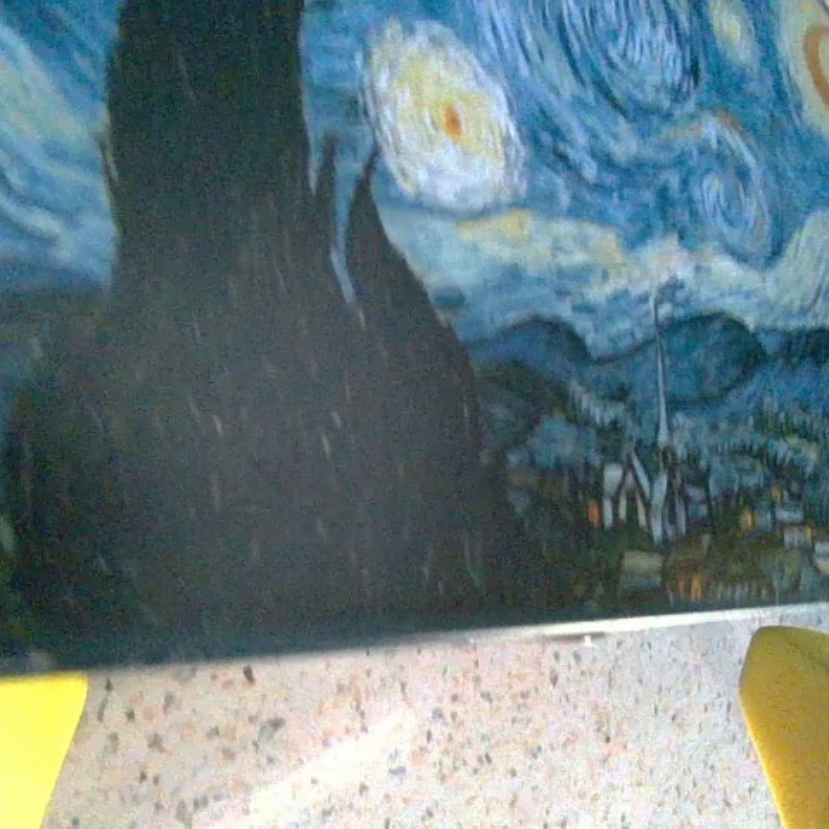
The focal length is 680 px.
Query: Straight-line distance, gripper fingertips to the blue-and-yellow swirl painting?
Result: Right now, the blue-and-yellow swirl painting is 5.1 centimetres from the gripper tips.
